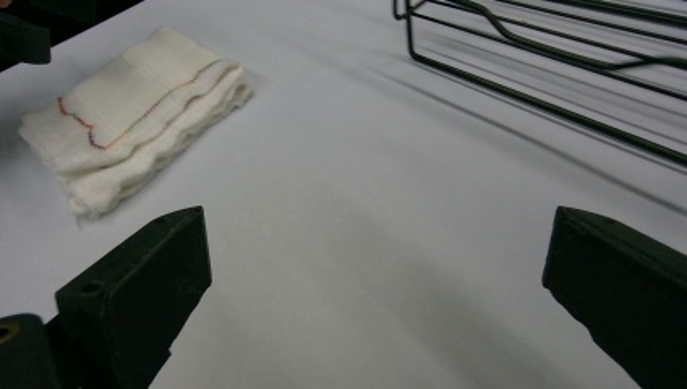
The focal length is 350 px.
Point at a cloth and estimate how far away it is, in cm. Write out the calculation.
Location: (107, 133)
Edge pixels: (55, 171), (223, 58)
Span in the image = sqrt((223 - 55)^2 + (171 - 58)^2) = 202 px
True span: about 13.8 cm
Distance = focal length * true span / span in the image = 350 * 13.8 / 202 = 23.9 cm
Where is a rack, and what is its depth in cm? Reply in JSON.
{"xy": [622, 20], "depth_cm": 22.8}
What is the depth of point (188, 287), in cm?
8.2
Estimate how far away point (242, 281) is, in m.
0.171
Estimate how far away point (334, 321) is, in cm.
15.1
